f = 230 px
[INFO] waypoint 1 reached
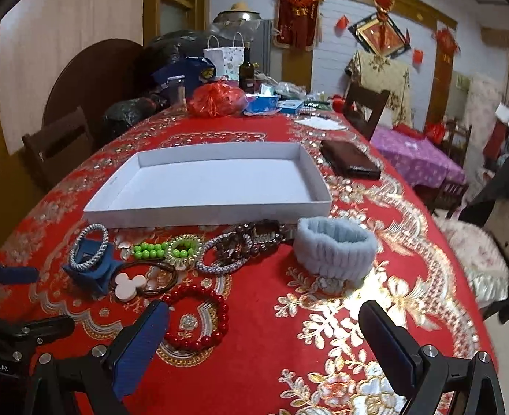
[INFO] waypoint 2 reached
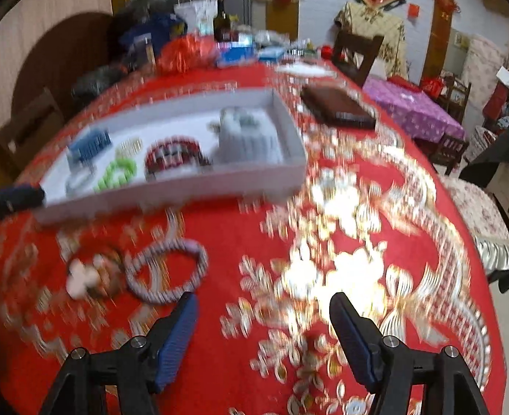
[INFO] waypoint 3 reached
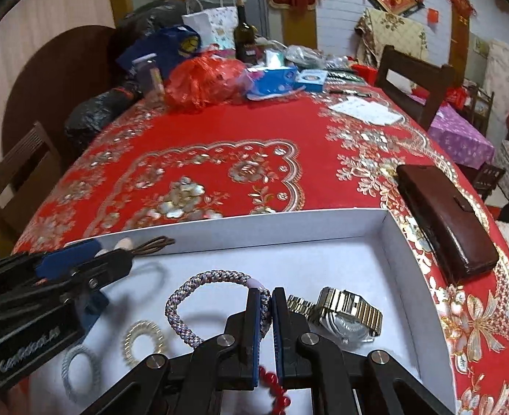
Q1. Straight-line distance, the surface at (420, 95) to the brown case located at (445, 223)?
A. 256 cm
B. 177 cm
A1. A

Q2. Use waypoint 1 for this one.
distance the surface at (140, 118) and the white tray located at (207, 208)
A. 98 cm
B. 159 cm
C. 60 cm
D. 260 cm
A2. A

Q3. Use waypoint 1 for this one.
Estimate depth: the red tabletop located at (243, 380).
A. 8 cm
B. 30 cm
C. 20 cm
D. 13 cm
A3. D

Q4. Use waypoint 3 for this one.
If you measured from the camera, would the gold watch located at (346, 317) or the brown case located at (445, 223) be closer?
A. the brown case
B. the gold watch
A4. B

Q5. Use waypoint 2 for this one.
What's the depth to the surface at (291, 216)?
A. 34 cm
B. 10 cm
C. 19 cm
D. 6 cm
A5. C

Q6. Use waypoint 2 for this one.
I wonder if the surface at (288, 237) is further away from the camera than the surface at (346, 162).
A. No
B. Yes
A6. A

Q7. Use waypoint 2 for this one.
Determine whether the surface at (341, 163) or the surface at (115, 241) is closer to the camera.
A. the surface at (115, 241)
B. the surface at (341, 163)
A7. A

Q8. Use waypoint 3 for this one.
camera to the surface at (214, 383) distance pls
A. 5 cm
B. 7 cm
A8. A

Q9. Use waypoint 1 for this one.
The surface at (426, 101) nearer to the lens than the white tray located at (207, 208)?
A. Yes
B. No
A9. B

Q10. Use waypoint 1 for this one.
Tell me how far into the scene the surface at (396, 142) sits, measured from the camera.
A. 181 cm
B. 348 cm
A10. A

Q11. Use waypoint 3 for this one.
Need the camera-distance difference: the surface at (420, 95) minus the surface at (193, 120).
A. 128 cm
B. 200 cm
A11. A

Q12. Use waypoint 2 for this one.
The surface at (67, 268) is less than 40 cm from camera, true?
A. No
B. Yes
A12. B

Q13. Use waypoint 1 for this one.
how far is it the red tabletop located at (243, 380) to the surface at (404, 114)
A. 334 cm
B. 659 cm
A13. A

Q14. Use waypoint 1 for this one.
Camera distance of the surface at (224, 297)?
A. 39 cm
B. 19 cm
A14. B

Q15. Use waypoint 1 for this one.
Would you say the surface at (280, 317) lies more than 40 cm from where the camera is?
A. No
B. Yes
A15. A

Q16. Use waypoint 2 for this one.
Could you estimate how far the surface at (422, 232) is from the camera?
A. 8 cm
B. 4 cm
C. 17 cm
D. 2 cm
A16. C

